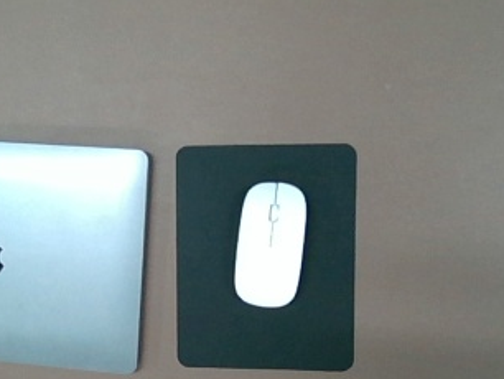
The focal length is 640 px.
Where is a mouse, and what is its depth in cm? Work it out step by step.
Position in the image: (272, 234)
Edge pixels: (264, 307), (276, 181)
Span in pixels = √((276 − 264)² + (307 − 181)²) = 127 px
Actual span ≈ 11.5 cm
Depth = focal length × actual span ÷ span in pixels = 640 × 11.5 ÷ 127 = 58.0 cm
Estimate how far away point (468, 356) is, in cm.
57.9
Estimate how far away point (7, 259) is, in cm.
61.2
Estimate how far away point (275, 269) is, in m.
0.58
